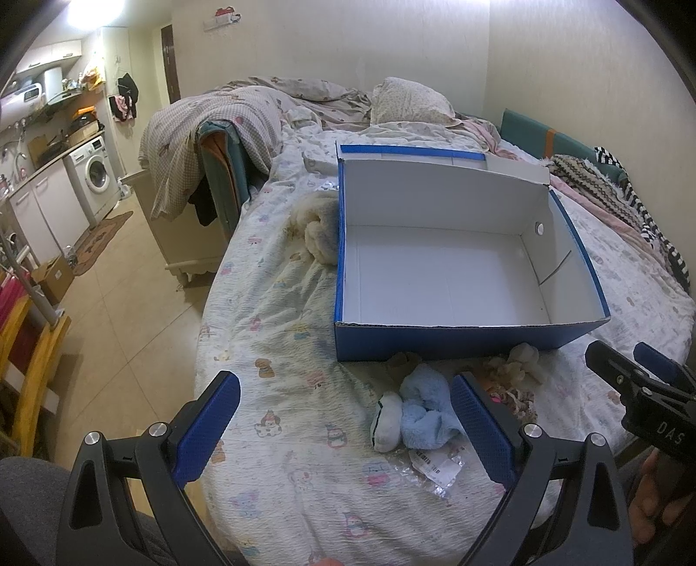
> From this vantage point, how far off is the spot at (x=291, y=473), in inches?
Approx. 8.3 in
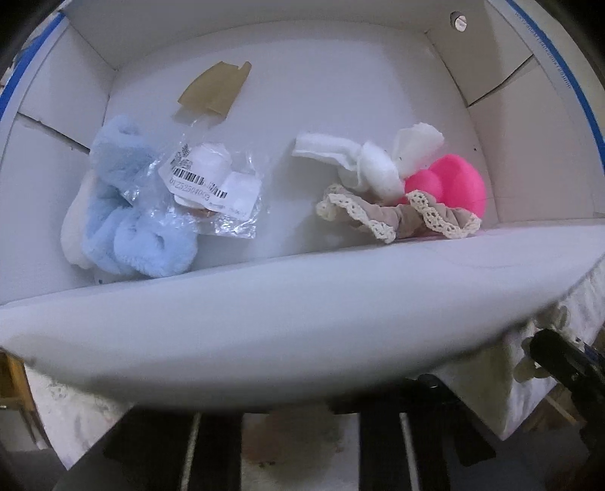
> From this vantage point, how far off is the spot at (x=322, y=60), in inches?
Approx. 5.0 in
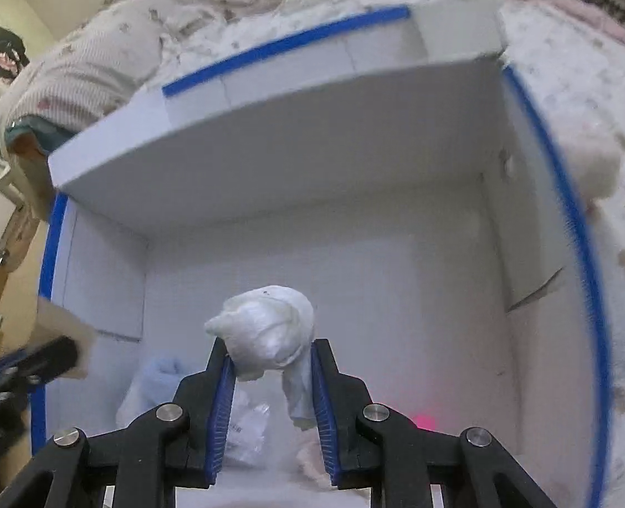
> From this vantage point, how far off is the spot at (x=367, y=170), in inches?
Approx. 9.6 in
